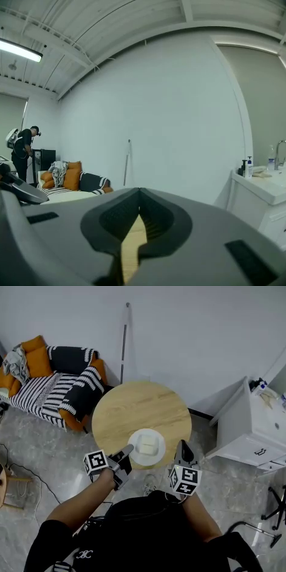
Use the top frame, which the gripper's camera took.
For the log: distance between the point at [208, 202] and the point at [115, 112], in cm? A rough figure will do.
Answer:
141 centimeters.
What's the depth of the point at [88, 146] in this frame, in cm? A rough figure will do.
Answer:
135 centimeters.
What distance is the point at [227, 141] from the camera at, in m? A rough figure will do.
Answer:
0.61 meters.
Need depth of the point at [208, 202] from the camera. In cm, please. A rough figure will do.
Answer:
63 centimeters.
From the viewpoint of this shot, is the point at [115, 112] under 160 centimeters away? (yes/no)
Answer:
Yes.
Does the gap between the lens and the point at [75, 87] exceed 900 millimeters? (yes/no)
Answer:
Yes.
